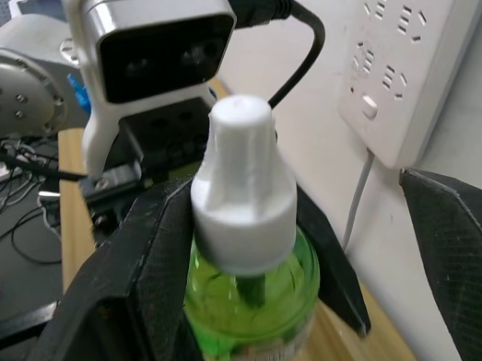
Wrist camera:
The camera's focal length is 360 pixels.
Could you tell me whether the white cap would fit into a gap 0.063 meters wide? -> Yep.
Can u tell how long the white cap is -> 0.046 meters.
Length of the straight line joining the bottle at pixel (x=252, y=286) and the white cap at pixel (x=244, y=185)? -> 0.033 meters.
